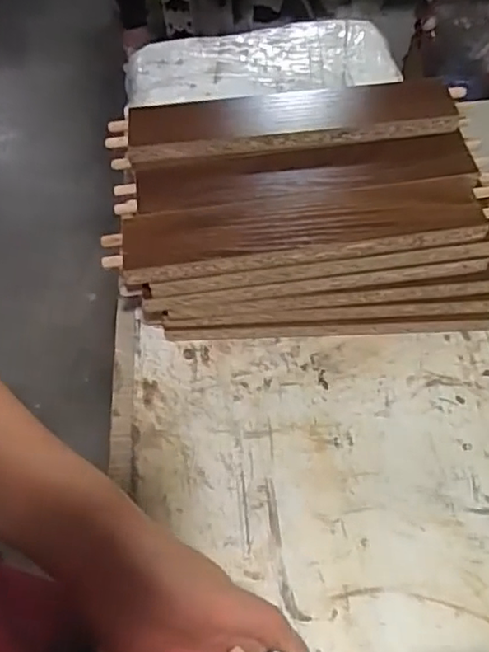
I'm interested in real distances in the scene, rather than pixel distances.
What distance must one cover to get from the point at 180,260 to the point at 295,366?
0.13m

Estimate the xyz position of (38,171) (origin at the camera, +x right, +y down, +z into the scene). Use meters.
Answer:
(-0.802, -0.602, 2.308)

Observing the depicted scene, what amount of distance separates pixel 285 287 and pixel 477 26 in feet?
3.78

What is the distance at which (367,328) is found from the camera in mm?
473

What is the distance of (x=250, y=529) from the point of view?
401mm

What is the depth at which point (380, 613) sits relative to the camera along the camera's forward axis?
369 mm

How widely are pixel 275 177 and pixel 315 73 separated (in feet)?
0.42

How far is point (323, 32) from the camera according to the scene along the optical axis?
54.1 cm

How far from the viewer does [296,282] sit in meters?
0.44

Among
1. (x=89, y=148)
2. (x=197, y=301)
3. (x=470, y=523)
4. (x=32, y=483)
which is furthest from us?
(x=89, y=148)

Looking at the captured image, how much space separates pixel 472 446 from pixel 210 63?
1.259 ft

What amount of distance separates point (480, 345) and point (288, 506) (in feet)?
0.65

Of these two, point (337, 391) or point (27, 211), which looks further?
point (27, 211)

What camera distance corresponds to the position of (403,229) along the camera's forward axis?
0.42m

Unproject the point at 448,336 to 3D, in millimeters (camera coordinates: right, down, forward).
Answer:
(161, 8, 475)

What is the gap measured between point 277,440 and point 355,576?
4.08 inches

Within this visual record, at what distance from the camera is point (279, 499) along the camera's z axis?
1.347ft

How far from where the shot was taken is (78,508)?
310mm

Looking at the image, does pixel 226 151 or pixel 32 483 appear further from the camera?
pixel 226 151

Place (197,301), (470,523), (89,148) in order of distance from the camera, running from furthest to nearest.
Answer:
(89,148)
(197,301)
(470,523)

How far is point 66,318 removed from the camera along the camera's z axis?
1.66m

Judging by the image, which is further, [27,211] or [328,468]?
[27,211]

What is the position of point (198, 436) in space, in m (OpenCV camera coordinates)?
(-0.034, 0.081, 0.440)
